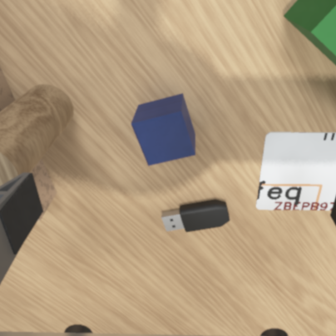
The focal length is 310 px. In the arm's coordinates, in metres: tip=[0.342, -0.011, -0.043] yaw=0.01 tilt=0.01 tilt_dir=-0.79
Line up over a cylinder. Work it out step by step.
Cylinder: at (10, 140)
Spot straight below the gripper: (187, 141)
Error right in the image ~ -0.063 m
Error up in the image ~ 0.016 m
Image right, in the arm's axes = (cos(yaw), sin(yaw)) = (cos(0.01), sin(0.01)) = (1.000, 0.010)
Image up, in the arm's axes = (-sin(yaw), cos(yaw)) = (-0.010, 1.000)
Move = error right * image right + error up * image up = -0.063 * (1.000, 0.010) + 0.016 * (-0.010, 1.000) = (-0.063, 0.015) m
Goal = tip + move = (0.342, -0.011) + (-0.063, 0.015) = (0.279, 0.004) m
Distance to move = sqrt((-0.063)**2 + 0.015**2) = 0.065 m
Lined up to begin with (within 0.02 m)? 0.065 >= 0.02, so no
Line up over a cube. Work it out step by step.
Cube: at (165, 130)
Spot straight below the gripper: (187, 141)
Error right in the image ~ -0.010 m
Error up in the image ~ 0.006 m
Image right, in the arm's axes = (cos(yaw), sin(yaw)) = (cos(0.01), sin(0.01)) = (1.000, 0.010)
Image up, in the arm's axes = (-sin(yaw), cos(yaw)) = (-0.010, 1.000)
Move = error right * image right + error up * image up = -0.010 * (1.000, 0.010) + 0.006 * (-0.010, 1.000) = (-0.010, 0.006) m
Goal = tip + move = (0.342, -0.011) + (-0.010, 0.006) = (0.332, -0.005) m
Distance to move = sqrt((-0.010)**2 + 0.006**2) = 0.012 m
Lined up to begin with (within 0.02 m)? 0.012 < 0.02, so yes
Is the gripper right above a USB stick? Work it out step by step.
USB stick: at (197, 216)
Spot straight below the gripper: (187, 141)
Error right in the image ~ 0.006 m
Error up in the image ~ -0.060 m
Image right, in the arm's axes = (cos(yaw), sin(yaw)) = (cos(0.01), sin(0.01)) = (1.000, 0.010)
Image up, in the arm's axes = (-sin(yaw), cos(yaw)) = (-0.010, 1.000)
Move = error right * image right + error up * image up = 0.006 * (1.000, 0.010) + (-0.060) * (-0.010, 1.000) = (0.007, -0.060) m
Goal = tip + move = (0.342, -0.011) + (0.007, -0.060) = (0.349, -0.071) m
Distance to move = sqrt(0.007**2 + (-0.060)**2) = 0.060 m
Lined up (within 0.02 m)? 0.060 >= 0.02, so no
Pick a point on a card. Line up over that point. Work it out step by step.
Card: at (330, 157)
Spot straight below the gripper: (187, 141)
Error right in the image ~ 0.080 m
Error up in the image ~ -0.023 m
Image right, in the arm's axes = (cos(yaw), sin(yaw)) = (cos(0.01), sin(0.01)) = (1.000, 0.010)
Image up, in the arm's axes = (-sin(yaw), cos(yaw)) = (-0.010, 1.000)
Move = error right * image right + error up * image up = 0.080 * (1.000, 0.010) + (-0.023) * (-0.010, 1.000) = (0.080, -0.022) m
Goal = tip + move = (0.342, -0.011) + (0.080, -0.022) = (0.422, -0.033) m
Distance to move = sqrt(0.080**2 + (-0.022)**2) = 0.083 m
Lined up to begin with (within 0.02 m)? 0.083 >= 0.02, so no
